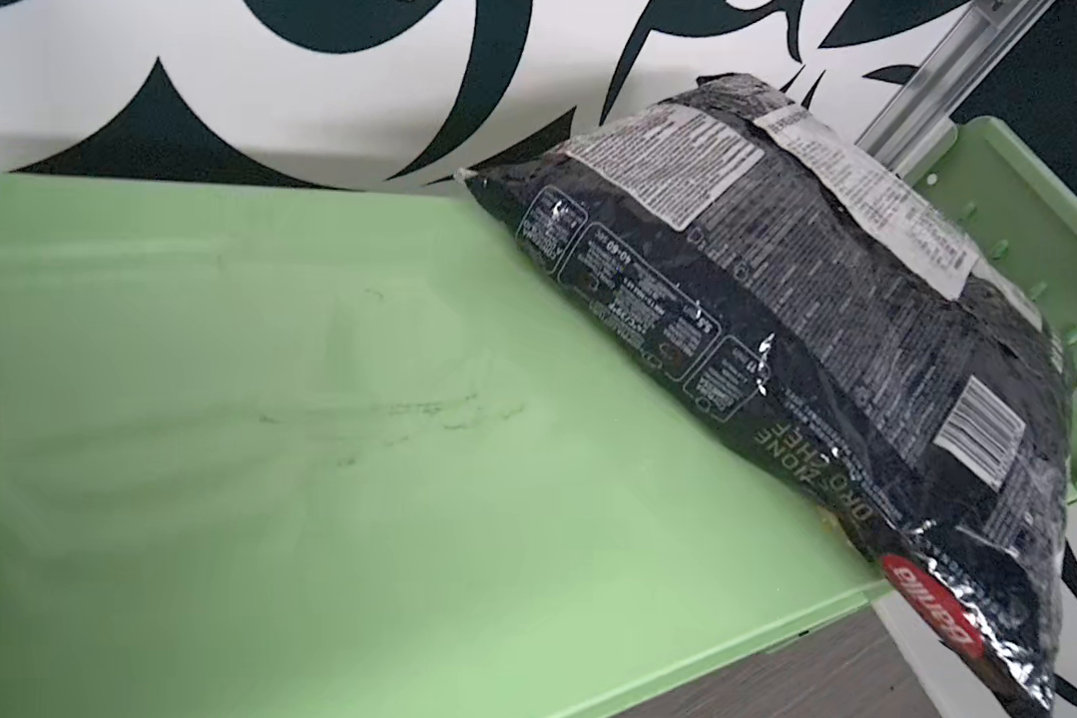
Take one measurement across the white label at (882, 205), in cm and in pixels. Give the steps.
Real span ≈ 11.2 cm
Endpoints: (770, 112), (967, 276)
Apparent span = √((967 - 770)² + (276 - 112)²) = 256 px
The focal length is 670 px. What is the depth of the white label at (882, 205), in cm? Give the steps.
Distance from the camera = focal length × real span / apparent span = 670 × 11.2 / 256 = 29.3 cm
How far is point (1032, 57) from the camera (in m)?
0.54
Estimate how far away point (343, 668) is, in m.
0.17
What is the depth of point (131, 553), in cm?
16.7
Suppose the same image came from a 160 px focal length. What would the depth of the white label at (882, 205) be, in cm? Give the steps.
Distance from the camera = focal length × real span / apparent span = 160 × 11.2 / 256 = 7.0 cm
